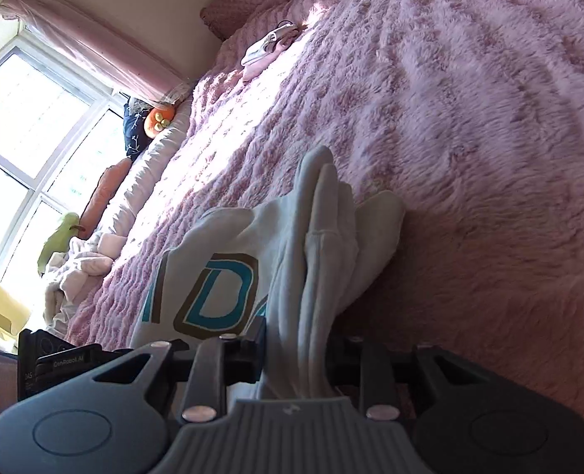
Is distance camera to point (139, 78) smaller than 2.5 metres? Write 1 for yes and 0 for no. 1
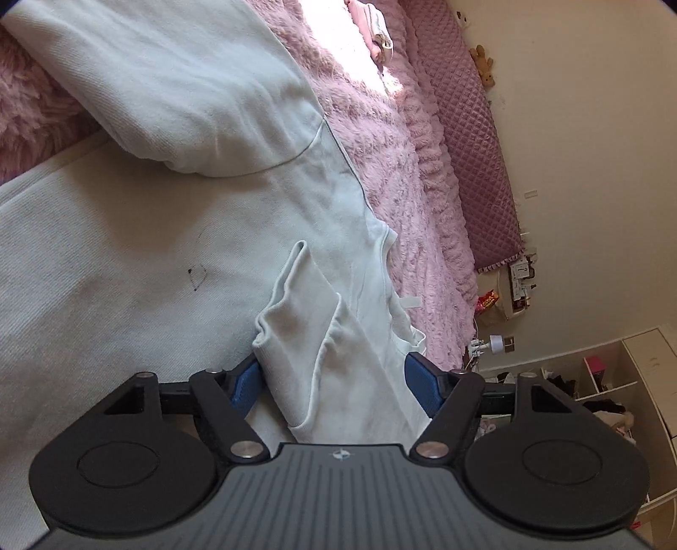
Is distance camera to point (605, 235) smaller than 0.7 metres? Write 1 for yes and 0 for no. 0
